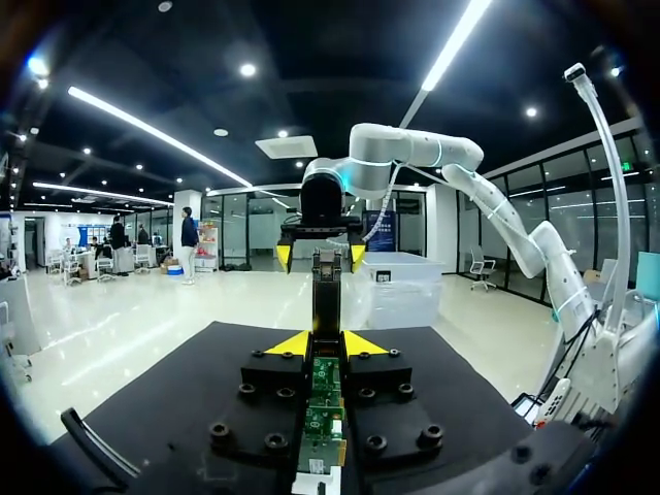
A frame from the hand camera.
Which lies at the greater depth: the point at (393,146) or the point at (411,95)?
the point at (411,95)

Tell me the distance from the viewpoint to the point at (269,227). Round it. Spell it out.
five hundred seventy-two centimetres

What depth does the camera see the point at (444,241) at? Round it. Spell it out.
five hundred seven centimetres

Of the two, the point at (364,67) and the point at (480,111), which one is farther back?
the point at (480,111)

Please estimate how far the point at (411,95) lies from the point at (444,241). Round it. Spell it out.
three hundred ninety-eight centimetres

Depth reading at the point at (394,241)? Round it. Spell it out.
five hundred one centimetres

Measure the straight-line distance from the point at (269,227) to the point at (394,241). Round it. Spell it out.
three hundred twenty-eight centimetres

